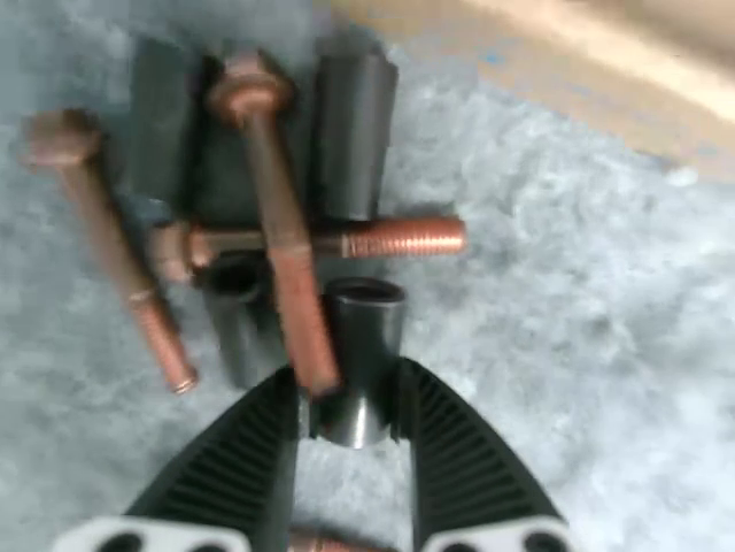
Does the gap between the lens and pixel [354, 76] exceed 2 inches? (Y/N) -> Y
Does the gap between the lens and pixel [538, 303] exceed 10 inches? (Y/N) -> N
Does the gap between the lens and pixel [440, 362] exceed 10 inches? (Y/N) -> N
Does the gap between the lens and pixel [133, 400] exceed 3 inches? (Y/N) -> Y
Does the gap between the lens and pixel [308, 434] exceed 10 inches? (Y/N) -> N
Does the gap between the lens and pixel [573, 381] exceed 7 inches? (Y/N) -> N
